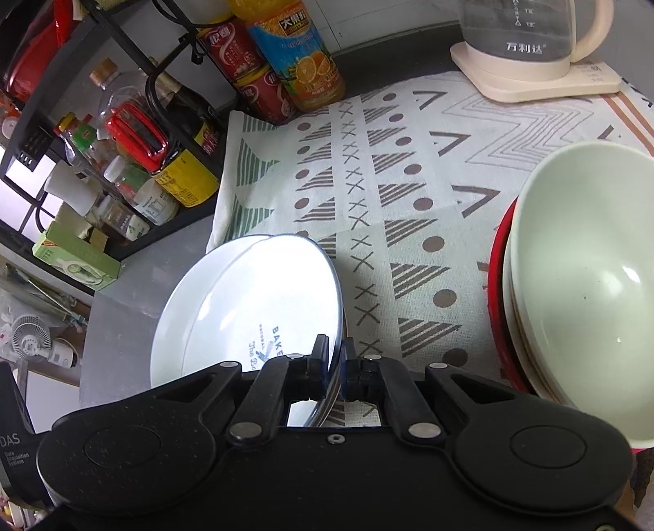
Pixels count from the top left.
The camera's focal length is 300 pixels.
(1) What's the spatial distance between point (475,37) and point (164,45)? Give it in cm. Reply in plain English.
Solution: The straight-line distance between point (475,37) and point (164,45) is 42.8 centimetres.
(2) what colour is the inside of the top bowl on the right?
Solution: pale green
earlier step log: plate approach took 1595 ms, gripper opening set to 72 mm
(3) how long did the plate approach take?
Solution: The plate approach took 1595 ms.
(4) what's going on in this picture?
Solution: A black gripper is positioned over a kitchen counter by some white plates, with stacked bowls on a patterned cloth and a rack of bottles and jars nearby.
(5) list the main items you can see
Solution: plates, stacked bowls, patterned cloth, kettle, bottles, cans, jars on a rack, black gripper
